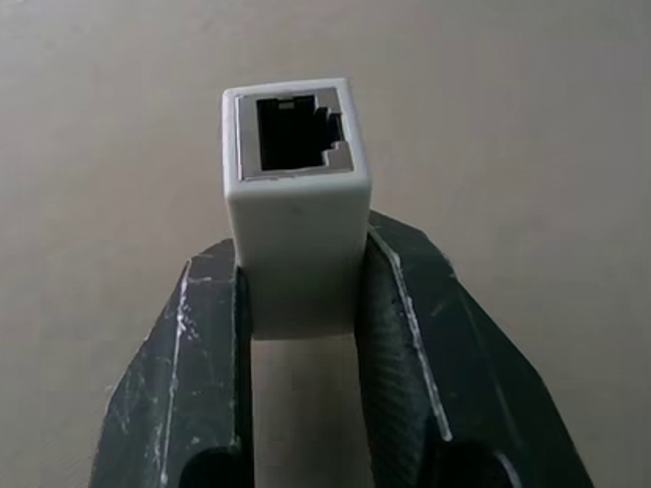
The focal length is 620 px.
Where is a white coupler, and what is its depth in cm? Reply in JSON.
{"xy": [292, 192], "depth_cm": 7.7}
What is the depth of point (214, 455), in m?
0.057
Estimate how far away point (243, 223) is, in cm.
8.0
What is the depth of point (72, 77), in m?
0.174
